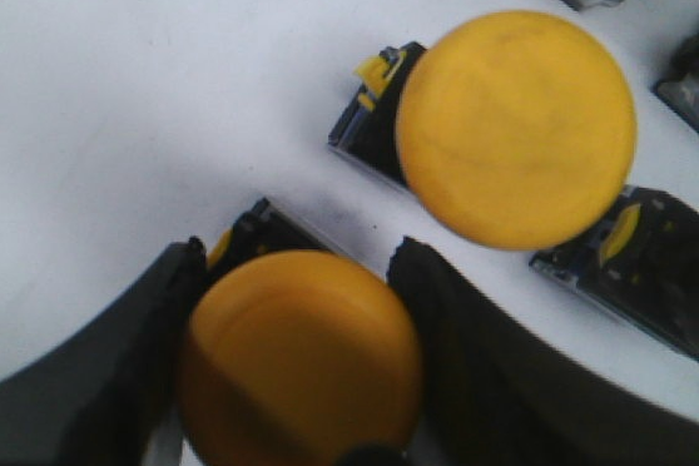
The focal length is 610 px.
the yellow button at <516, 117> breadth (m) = 0.038
